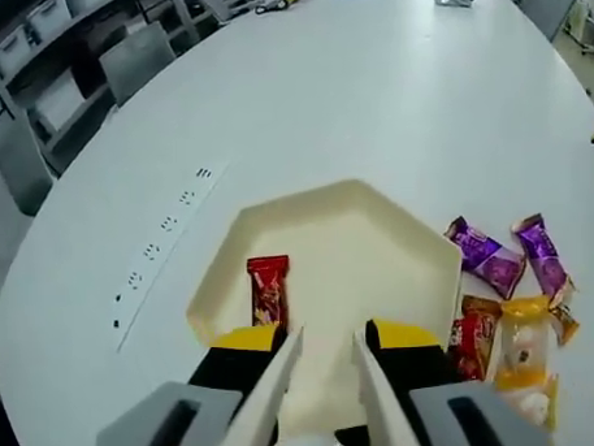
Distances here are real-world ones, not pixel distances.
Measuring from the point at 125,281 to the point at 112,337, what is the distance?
0.244 feet

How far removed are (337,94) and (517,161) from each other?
0.276 m

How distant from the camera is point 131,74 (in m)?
1.271

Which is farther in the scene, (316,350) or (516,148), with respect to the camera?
(516,148)

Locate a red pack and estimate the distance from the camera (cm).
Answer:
(468, 338), 15.5 cm

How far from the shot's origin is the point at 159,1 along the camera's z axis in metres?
1.697

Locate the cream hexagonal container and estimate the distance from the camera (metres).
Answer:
(420,249), 0.206 metres

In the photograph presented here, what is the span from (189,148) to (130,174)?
13.1cm

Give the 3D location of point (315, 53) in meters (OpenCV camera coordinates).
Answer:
(0.032, -0.348, 0.490)

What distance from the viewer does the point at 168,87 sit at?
62.6cm

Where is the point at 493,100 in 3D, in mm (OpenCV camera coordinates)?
(284, -175, 294)

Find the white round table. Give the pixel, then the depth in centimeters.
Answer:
(420,72), 36.9 centimeters

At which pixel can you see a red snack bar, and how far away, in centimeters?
[268, 290], 22.0 centimeters

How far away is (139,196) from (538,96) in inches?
25.96

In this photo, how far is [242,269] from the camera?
248 mm

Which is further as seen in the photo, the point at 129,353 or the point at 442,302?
the point at 129,353

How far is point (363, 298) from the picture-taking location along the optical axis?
0.687ft

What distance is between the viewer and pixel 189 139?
420 millimetres

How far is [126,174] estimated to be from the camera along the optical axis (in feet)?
1.398

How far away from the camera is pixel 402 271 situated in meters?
0.210

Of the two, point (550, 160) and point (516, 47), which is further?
point (516, 47)
